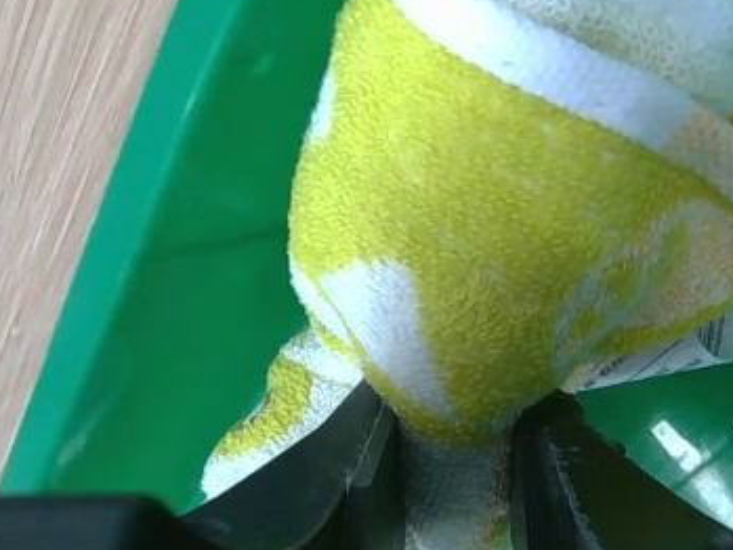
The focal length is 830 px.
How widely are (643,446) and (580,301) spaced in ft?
0.202

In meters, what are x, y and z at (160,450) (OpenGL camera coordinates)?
(-0.050, -0.044, -0.212)

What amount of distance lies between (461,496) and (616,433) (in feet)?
0.146

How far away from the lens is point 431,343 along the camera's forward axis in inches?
4.22

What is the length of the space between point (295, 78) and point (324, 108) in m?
0.024

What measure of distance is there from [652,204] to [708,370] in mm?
57

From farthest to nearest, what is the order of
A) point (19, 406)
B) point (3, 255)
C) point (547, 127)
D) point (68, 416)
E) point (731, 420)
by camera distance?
point (19, 406) → point (3, 255) → point (68, 416) → point (731, 420) → point (547, 127)

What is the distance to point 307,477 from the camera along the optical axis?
9.3cm

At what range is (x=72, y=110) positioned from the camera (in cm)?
25.4

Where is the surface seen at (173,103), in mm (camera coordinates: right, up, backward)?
(-28, 25, -128)

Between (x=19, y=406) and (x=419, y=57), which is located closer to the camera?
(x=419, y=57)

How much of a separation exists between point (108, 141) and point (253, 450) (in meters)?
0.139

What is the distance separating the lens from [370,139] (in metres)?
0.103

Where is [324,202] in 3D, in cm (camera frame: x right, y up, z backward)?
(-0.5, 1.0, -11.1)

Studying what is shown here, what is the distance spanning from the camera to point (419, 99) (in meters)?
0.097

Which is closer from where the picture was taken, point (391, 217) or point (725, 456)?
point (391, 217)

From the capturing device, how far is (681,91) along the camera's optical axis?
9.0 cm

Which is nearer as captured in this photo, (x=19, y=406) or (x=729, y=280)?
(x=729, y=280)

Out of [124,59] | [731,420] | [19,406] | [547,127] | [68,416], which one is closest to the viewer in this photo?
[547,127]

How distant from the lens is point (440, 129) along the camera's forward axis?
0.097 meters

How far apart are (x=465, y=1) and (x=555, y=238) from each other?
2.9cm

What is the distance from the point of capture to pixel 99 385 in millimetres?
172

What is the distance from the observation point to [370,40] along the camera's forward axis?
0.335 feet
